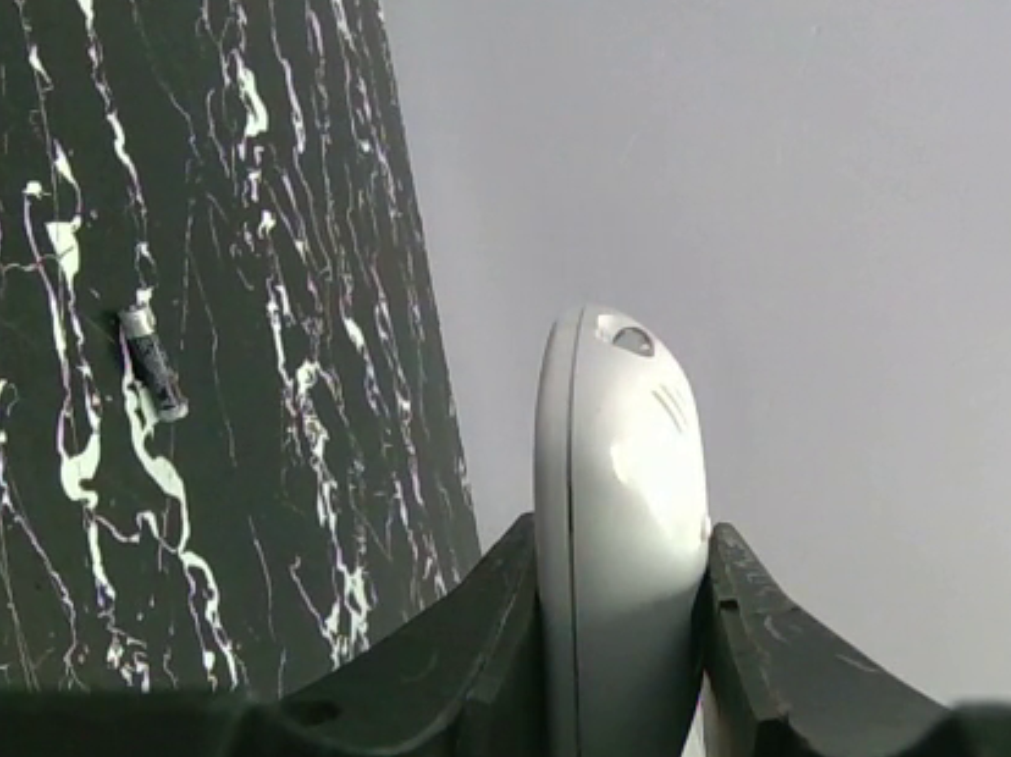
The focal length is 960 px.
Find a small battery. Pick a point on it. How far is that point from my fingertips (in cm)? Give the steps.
Where the fingertips would meet: at (623, 540), depth: about 14.9 cm
Small battery: at (147, 357), depth: about 33.9 cm
Forward = object depth - fingertip depth = 33.9 - 14.9 = 19.0 cm
Right of the fingertips: about -17.3 cm
Down from the fingertips: about -4.0 cm
Total distance = sqrt(forward^2 + right^2 + down^2) = sqrt(19.0^2 + (-17.3)^2 + (-4.0)^2) = 26.0 cm
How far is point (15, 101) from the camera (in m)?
0.301
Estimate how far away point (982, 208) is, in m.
0.754
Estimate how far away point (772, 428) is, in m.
0.782
